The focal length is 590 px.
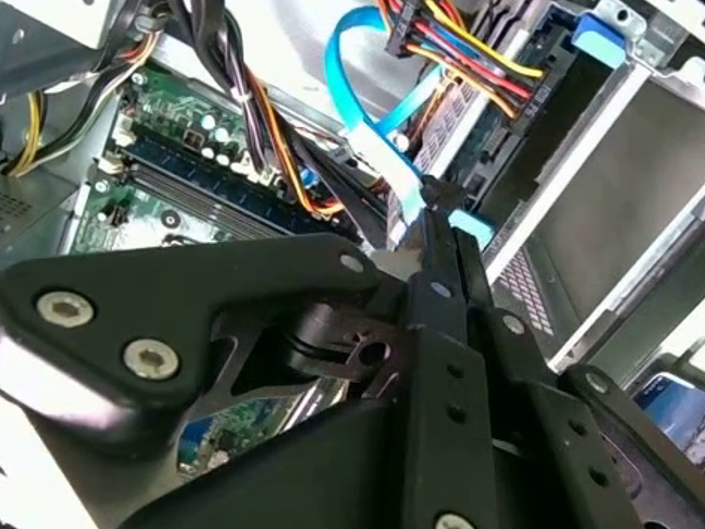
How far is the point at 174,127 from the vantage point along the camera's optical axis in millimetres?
350

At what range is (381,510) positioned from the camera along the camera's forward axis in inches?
2.73

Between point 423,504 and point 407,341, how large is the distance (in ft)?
0.12

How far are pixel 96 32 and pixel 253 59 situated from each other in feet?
0.55

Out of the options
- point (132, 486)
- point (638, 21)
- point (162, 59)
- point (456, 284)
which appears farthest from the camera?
point (162, 59)

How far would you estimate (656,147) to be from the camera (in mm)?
264

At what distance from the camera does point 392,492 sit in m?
0.07

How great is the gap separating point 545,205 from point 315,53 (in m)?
0.19

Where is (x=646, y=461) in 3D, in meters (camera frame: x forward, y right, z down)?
(0.100, 0.052, 0.035)

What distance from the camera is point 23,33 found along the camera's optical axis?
0.22 metres

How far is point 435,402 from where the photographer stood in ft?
0.27

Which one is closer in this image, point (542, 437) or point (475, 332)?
point (542, 437)

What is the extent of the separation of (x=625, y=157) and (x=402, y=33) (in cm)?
16.0

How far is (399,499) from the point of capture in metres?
0.07

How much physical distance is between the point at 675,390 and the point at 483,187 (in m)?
0.31

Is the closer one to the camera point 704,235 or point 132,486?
point 132,486

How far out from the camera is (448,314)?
11.3 centimetres

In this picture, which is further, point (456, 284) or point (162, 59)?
point (162, 59)

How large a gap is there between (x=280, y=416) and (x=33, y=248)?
191mm

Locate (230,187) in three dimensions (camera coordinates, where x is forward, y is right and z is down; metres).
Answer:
(0.345, -0.069, -0.044)

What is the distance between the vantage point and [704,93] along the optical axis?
0.18m

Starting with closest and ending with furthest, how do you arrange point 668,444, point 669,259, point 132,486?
1. point 132,486
2. point 668,444
3. point 669,259

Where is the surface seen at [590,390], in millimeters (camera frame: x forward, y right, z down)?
(111, 47, 25)
